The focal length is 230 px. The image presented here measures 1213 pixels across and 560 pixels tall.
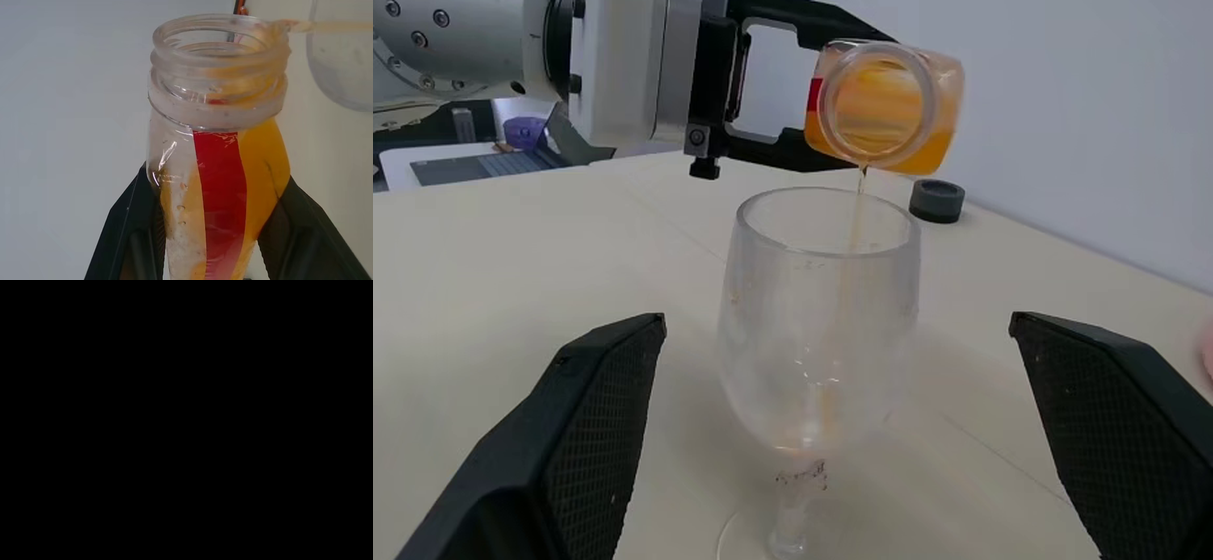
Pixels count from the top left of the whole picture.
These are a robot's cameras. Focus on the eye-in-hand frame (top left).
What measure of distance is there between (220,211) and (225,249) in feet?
0.06

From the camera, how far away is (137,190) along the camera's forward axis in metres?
0.07

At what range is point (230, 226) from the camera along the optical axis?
0.06 m

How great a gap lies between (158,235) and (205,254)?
1.8cm

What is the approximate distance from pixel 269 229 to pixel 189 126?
39mm

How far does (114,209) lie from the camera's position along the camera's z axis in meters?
0.06

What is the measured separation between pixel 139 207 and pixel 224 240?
1.02 inches

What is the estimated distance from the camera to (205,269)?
0.08m

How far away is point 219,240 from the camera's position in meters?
0.07

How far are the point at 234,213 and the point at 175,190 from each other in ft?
0.06

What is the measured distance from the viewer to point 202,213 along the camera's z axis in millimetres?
62

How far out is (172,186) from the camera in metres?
0.07

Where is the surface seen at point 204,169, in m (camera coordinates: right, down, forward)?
(0.005, 0.007, 0.062)

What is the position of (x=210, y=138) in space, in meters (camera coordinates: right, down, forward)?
(0.007, -0.001, 0.065)

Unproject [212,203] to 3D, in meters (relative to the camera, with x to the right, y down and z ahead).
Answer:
(0.007, 0.016, 0.060)

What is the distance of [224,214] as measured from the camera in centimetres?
6.1

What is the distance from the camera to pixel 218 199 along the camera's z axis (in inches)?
2.36
